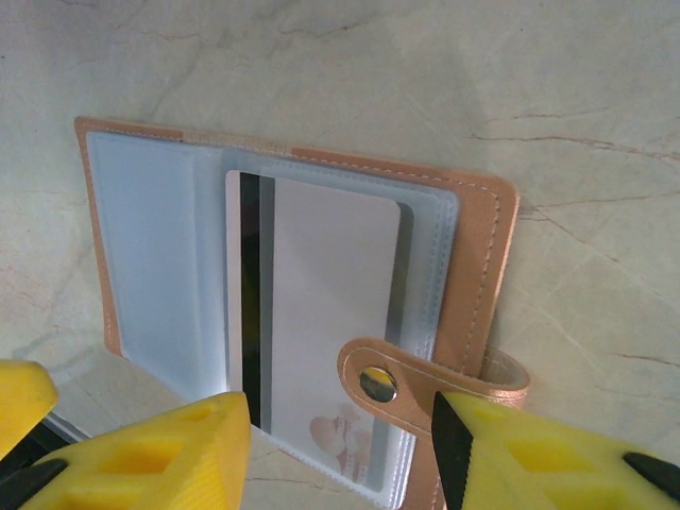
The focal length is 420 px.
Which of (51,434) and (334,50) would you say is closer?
(334,50)

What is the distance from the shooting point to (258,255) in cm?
12.0

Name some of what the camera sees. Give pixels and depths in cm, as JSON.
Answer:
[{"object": "snap strap", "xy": [377, 384], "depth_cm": 10.3}]

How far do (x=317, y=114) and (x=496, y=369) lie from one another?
78 millimetres

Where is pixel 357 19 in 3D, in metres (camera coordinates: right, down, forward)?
(0.005, -0.056, 0.097)

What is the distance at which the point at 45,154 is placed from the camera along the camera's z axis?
0.19m

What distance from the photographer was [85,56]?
0.15 m

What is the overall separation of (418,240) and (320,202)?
0.087 ft

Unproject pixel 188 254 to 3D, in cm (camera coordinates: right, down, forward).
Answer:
(-4.7, -0.1, 13.3)

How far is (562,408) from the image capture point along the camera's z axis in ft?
0.32

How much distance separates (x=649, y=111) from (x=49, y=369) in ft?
1.02

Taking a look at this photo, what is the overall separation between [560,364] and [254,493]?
0.452 ft

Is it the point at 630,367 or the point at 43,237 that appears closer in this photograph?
the point at 630,367

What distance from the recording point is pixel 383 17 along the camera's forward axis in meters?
0.09

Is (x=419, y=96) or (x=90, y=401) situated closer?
(x=419, y=96)

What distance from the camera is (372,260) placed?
100mm

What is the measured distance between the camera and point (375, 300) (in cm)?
10.3

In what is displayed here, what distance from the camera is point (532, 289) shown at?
0.09 meters
